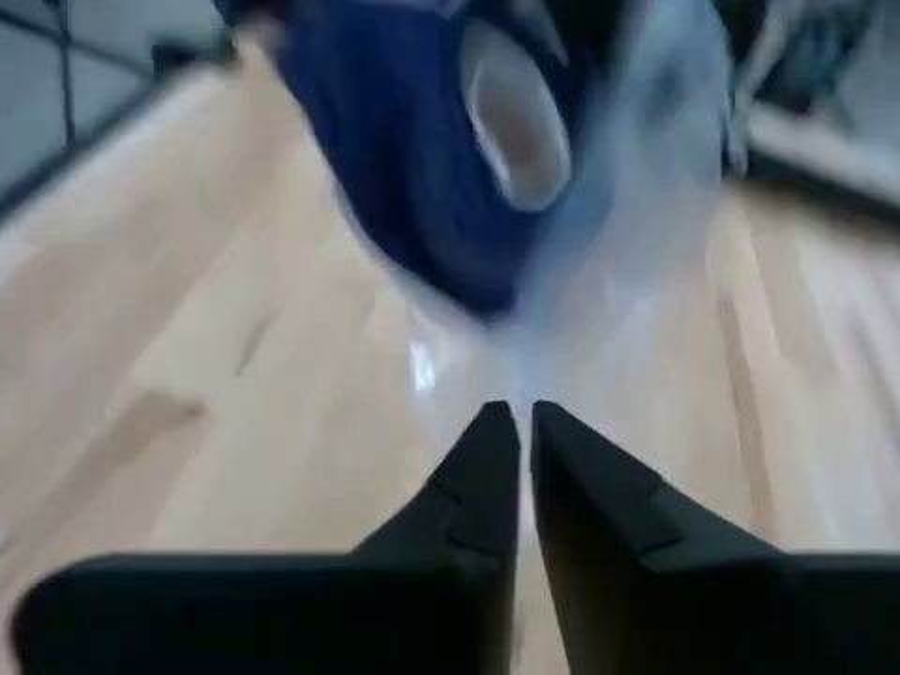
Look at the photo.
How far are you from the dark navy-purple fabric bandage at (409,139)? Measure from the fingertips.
About 54 millimetres
